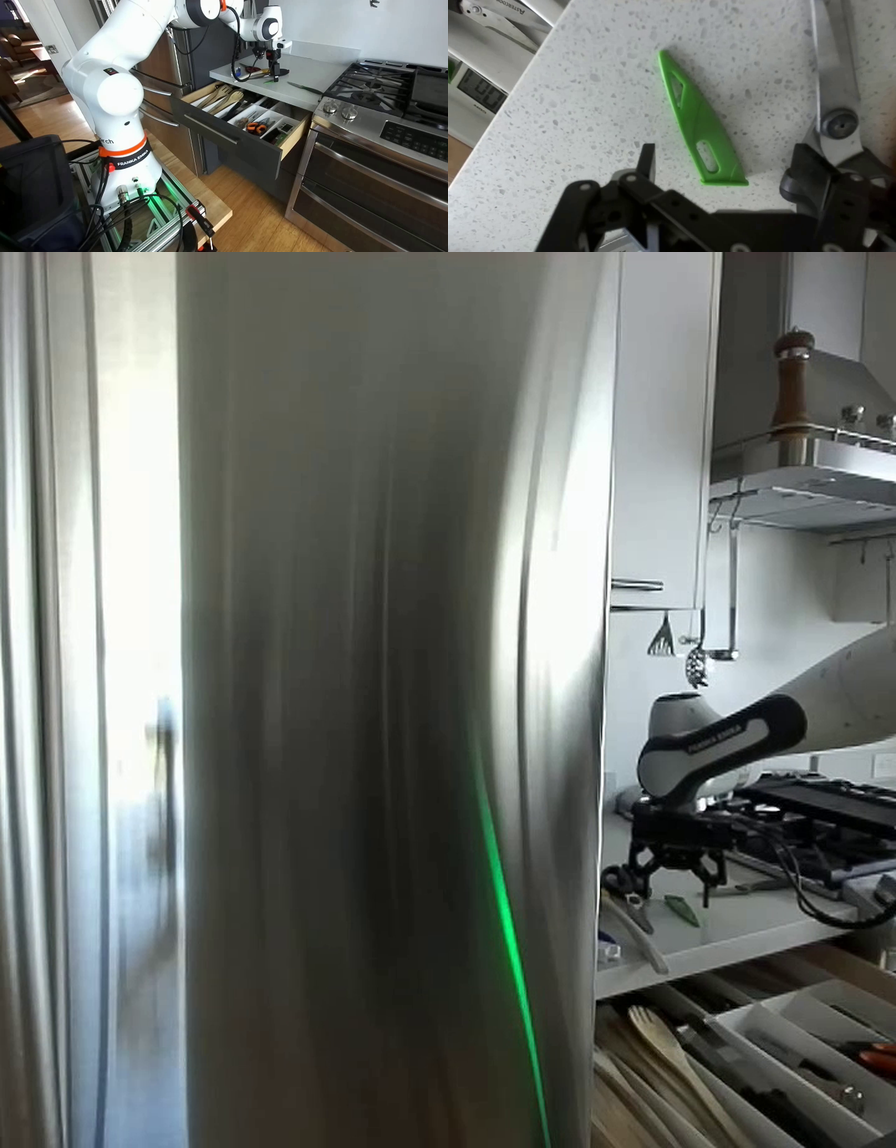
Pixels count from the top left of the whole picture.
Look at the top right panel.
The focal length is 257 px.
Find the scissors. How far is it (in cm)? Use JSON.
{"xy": [838, 83], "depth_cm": 13.7}
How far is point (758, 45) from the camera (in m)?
0.136
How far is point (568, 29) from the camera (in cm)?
13.5
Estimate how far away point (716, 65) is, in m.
0.142
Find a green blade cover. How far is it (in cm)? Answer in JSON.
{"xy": [701, 121], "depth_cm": 15.4}
